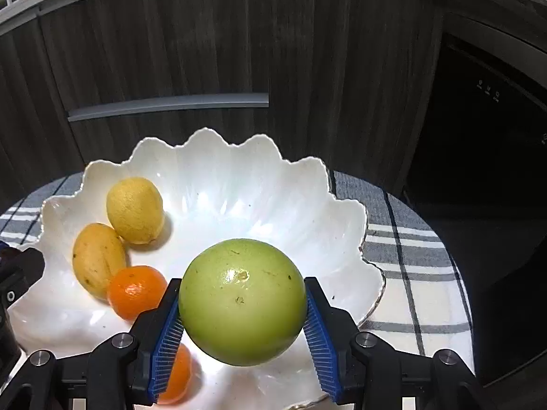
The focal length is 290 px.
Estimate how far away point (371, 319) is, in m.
0.21
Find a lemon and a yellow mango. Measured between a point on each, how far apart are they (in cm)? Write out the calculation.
Lemon: pixel (135, 211), depth ~ 24.0 cm
Yellow mango: pixel (98, 257), depth ~ 21.9 cm
Gap in the image plane ~ 4.7 cm
Depth gap = 24.0 - 21.9 = 2.1 cm
Distance = sqrt(gap in the image plane**2 + depth gap**2) = sqrt(4.7**2 + 2.1**2) = 5.1 cm
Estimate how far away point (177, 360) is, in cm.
15.4
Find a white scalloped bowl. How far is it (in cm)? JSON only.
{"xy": [239, 186], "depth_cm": 28.7}
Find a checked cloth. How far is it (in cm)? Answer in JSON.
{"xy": [413, 290], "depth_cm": 22.3}
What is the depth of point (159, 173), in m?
0.29
